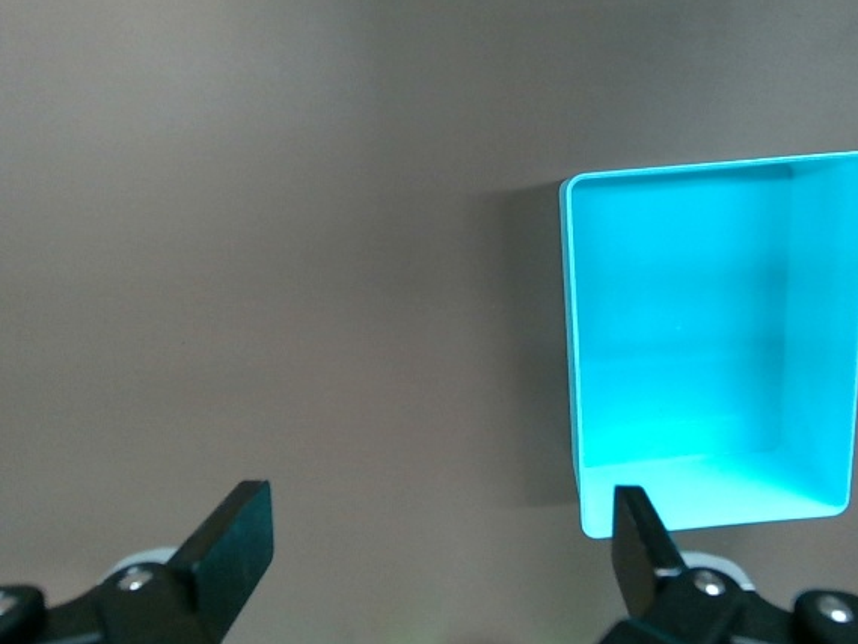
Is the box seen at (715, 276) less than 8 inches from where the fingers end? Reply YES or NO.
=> NO
